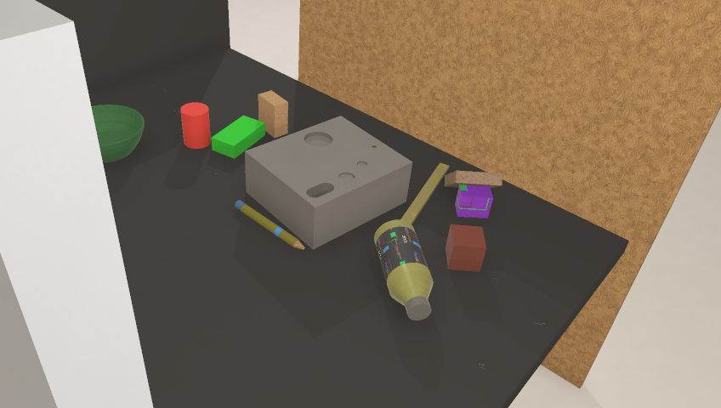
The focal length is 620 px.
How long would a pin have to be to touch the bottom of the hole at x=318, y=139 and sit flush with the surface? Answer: ~0.3 inches
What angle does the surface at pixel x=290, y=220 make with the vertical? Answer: ~0°
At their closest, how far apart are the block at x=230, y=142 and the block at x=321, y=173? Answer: ~3.5 inches
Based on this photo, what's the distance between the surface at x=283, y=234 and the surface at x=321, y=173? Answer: ~4.0 inches
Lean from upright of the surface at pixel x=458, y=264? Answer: ~0°
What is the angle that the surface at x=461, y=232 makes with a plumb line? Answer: ~90°
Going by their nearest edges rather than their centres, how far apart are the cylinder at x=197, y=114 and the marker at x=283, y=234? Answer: ~6.8 inches
